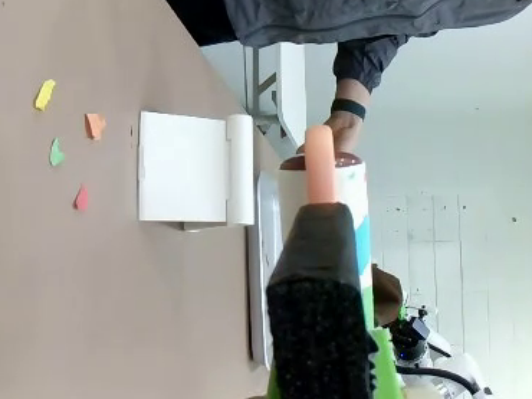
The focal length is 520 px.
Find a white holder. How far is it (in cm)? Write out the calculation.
Position in the image: (194, 159)
Edges: (138, 169), (252, 169)
Apparent size = 252 - 138 = 114 px
True size ≈ 10.9 cm
Distance = focal length × true size / apparent size = 520 × 10.9 / 114 = 49.7 cm
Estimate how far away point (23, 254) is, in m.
0.286
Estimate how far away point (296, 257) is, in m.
0.106
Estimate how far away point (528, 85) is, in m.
3.437
